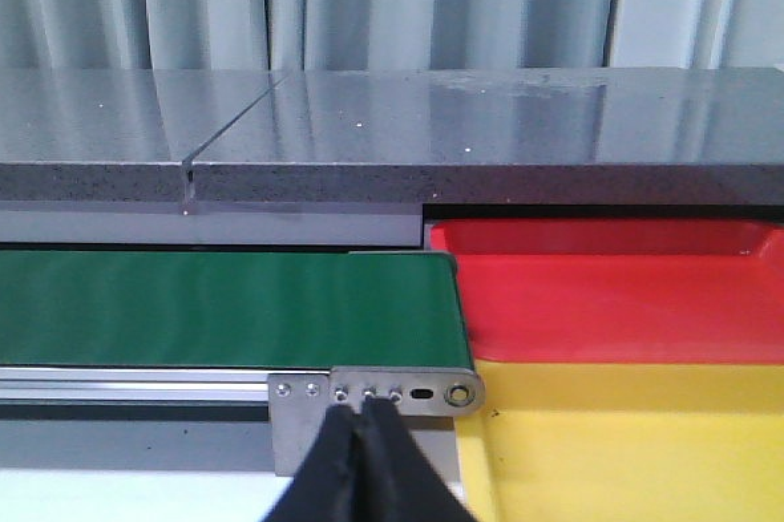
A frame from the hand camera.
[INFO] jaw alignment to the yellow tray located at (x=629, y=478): 145 mm to the right and 159 mm down
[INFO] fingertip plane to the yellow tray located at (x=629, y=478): 200 mm
